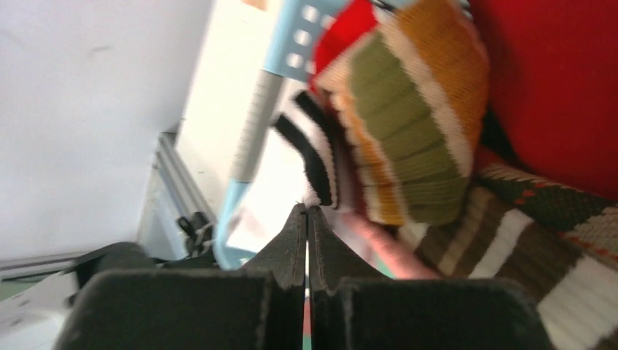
Operator: Ranking pixel x=67, y=79 and pixel x=599, y=145 by distance from the camera, which comes out farther?
Options: pixel x=599, y=145 | pixel x=67, y=79
Robot: pixel x=67, y=79
Operator: I want to know how far pixel x=389, y=195 is from the camera.
Options: 14 cm | 29 cm
Robot: 14 cm
Operator: Is distance camera to pixel x=163, y=75 smaller than 40 cm?
Options: Yes | No
Robot: No
Operator: Okay, pixel x=294, y=75 versus pixel x=175, y=105: which one's closer to the camera?
Options: pixel x=294, y=75 | pixel x=175, y=105
Robot: pixel x=294, y=75
Operator: distance from camera to pixel x=291, y=32?
Options: 10 cm | 19 cm | 5 cm | 36 cm
Robot: 19 cm
Operator: Can you estimate how far pixel x=163, y=75 is from pixel x=67, y=79?
Options: 22 cm | 37 cm | 13 cm
Robot: 13 cm
Operator: Judging from the image, how far is pixel x=599, y=145 from pixel x=389, y=195?
Options: 7 cm | 5 cm
Robot: 7 cm
